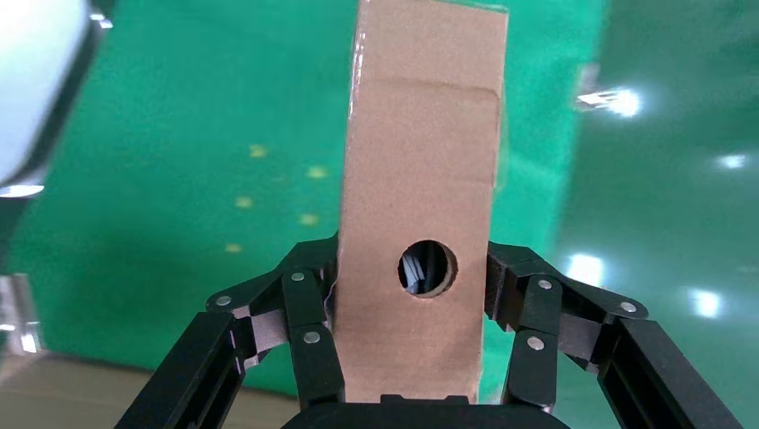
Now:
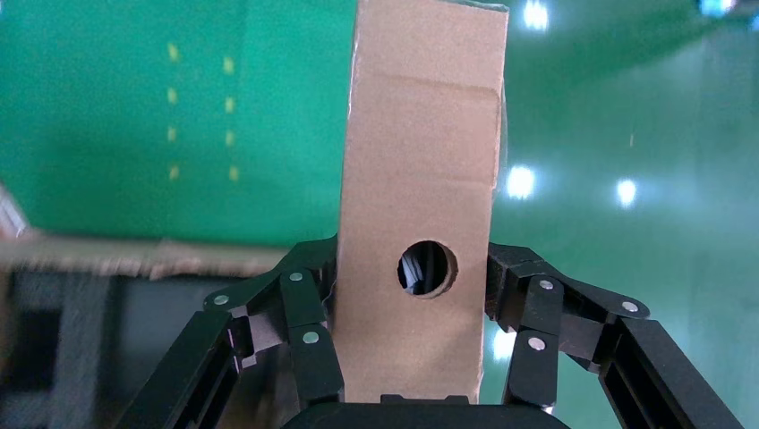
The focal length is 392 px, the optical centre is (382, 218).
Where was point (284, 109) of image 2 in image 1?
hidden
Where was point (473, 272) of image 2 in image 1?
moved
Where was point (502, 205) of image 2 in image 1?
hidden
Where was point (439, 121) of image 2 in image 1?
moved
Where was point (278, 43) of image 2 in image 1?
hidden
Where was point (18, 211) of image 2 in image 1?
[35, 328]
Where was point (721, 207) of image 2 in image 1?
out of view
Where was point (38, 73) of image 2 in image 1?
[105, 169]
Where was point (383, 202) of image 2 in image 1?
moved
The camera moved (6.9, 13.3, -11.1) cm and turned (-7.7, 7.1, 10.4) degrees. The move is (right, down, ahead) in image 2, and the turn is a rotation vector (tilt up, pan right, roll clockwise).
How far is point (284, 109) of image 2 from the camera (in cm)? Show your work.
Match in image 1: hidden, so can't triangulate
Depth ~ 59.4 cm
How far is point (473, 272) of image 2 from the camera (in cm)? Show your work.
Match in image 1: it moved, so can't triangulate
Depth ~ 13.0 cm
